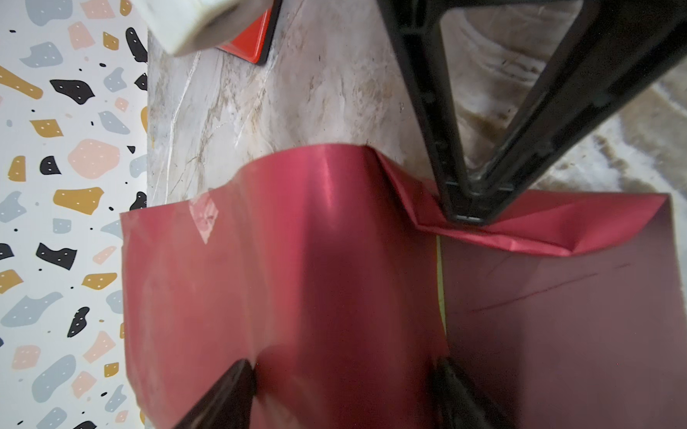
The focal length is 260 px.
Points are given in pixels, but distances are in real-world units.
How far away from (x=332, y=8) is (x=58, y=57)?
465 mm

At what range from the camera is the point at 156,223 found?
14.8 cm

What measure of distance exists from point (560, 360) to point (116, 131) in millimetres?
599

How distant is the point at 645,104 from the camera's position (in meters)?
0.09

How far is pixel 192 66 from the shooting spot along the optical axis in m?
0.32

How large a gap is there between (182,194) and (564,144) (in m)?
0.37

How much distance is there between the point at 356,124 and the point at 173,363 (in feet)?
0.52

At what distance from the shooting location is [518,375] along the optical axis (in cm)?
10.4

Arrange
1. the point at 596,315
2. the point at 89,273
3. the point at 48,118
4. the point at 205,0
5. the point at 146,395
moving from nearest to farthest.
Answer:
1. the point at 205,0
2. the point at 596,315
3. the point at 146,395
4. the point at 48,118
5. the point at 89,273

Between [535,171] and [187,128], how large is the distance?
36.1 cm

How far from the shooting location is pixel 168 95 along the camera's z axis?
36.9cm

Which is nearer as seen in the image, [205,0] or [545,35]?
[205,0]

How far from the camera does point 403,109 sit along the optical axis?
0.14m

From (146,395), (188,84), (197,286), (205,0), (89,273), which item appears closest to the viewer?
(205,0)

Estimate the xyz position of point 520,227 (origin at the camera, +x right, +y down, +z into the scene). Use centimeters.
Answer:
(6.7, 0.5, 9.7)

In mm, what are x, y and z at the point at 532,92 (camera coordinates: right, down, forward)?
(56, -34, 78)

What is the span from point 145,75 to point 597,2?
1.955ft

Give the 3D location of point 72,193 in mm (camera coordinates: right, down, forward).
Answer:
(-413, -29, 401)

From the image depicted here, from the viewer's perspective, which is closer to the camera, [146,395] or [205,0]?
[205,0]

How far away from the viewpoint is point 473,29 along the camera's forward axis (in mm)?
121

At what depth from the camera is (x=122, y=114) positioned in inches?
17.47

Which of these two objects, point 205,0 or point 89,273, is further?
point 89,273

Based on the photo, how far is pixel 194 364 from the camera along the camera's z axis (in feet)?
0.39
